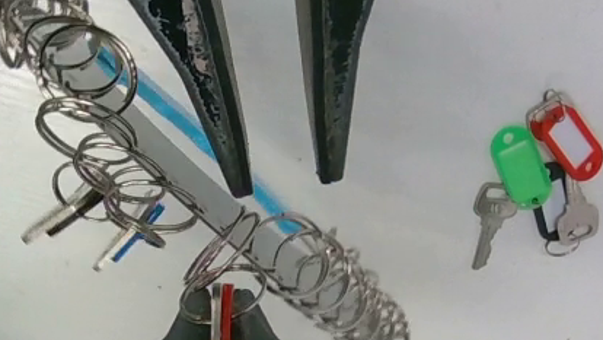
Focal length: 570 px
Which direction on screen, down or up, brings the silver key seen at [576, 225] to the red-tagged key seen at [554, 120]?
Up.
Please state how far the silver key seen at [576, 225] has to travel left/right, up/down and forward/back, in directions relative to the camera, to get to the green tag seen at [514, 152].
Left 4 centimeters / up 4 centimeters / back 2 centimeters.
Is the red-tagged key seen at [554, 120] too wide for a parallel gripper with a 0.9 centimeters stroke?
Yes.
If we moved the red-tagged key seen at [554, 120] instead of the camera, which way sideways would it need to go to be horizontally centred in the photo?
Left.
